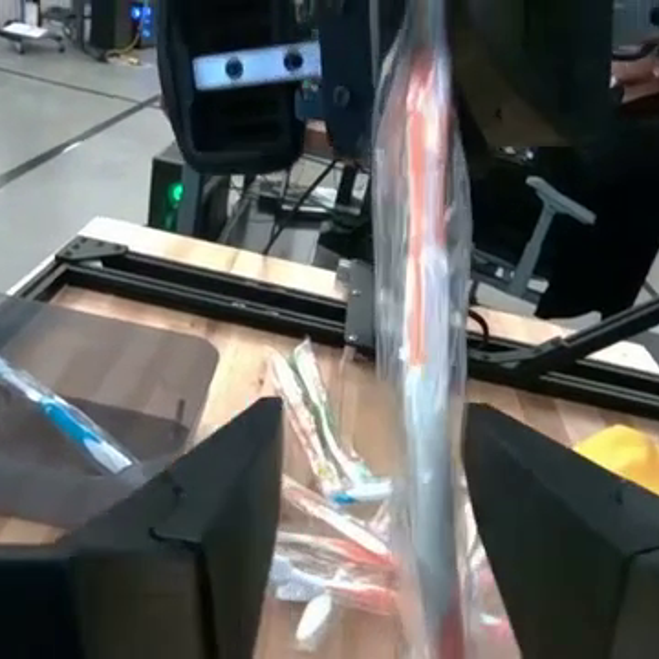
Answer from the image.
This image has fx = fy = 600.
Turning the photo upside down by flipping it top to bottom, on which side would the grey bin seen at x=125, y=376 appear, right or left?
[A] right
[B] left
[B] left
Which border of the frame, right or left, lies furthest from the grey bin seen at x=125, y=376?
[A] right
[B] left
[A] right
